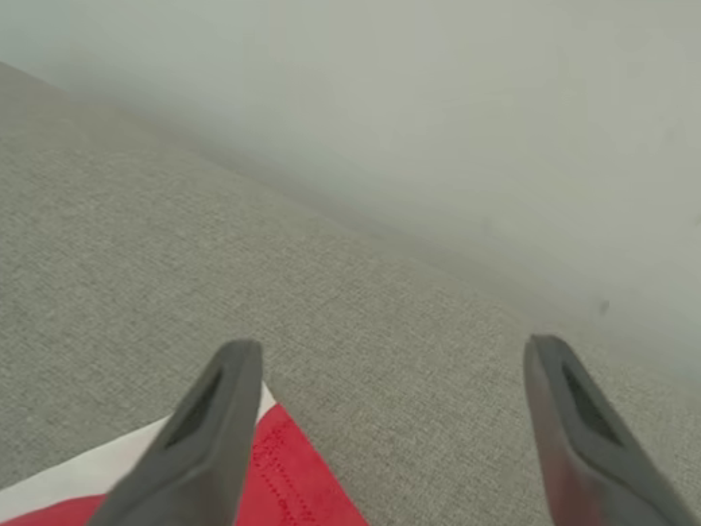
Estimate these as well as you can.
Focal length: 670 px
farther-by the spot at (x=641, y=333) vs the spot at (x=628, y=105) = 2.2 in
nearer item, the spot at (x=58, y=65) vs the spot at (x=309, y=451) = The spot at (x=309, y=451)
the spot at (x=108, y=239) z-depth = 11.8 in
farthest of the spot at (x=270, y=68) and the spot at (x=47, y=20) = The spot at (x=47, y=20)
distance the spot at (x=58, y=65) to the spot at (x=270, y=68) = 10.4 in
true distance the spot at (x=108, y=239) to the spot at (x=641, y=333) = 12.2 in
Euclidean distance the spot at (x=47, y=20) to the spot at (x=309, y=451) = 21.7 in
